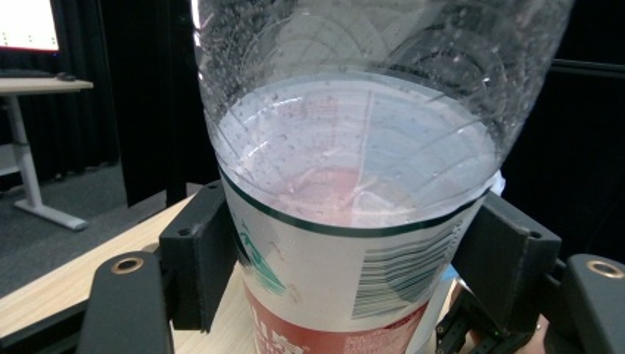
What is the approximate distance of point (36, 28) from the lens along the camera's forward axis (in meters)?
1.564

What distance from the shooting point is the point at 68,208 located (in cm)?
181.4

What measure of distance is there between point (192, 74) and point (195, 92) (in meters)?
0.085

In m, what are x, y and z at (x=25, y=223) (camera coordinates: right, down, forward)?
(-1.487, 0.239, 1.645)

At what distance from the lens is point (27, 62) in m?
1.680

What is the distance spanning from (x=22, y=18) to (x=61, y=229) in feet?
3.384

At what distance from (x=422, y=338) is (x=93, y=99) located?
8.450 feet

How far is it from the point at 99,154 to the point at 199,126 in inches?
47.77

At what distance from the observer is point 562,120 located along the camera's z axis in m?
1.110

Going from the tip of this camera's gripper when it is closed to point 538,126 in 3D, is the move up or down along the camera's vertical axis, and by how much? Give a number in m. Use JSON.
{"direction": "up", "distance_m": 0.191}

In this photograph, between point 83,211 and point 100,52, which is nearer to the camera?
point 83,211

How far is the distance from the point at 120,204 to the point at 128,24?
1.077 meters

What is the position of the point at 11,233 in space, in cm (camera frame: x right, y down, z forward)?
(-147.8, 27.7, 155.7)

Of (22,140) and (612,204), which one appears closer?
(612,204)

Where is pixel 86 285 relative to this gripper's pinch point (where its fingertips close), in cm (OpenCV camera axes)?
(-31.0, 13.6, 30.7)

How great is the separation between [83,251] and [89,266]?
4.276 ft

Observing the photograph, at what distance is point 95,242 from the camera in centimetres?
156.3

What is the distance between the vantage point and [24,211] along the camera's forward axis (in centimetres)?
174.4

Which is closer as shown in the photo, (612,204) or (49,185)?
(612,204)

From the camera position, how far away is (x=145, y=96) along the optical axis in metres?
1.464

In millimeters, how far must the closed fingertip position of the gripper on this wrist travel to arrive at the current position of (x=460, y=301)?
289

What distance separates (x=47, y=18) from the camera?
5.232 feet

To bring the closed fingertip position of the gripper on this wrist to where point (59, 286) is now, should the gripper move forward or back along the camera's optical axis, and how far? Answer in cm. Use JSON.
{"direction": "forward", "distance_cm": 30.0}

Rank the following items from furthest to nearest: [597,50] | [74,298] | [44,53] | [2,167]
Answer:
[44,53]
[2,167]
[597,50]
[74,298]

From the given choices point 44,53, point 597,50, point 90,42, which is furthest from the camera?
point 90,42

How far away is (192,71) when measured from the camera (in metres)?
1.539

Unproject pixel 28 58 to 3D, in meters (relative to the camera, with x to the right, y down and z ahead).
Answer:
(-1.505, -0.631, 1.685)
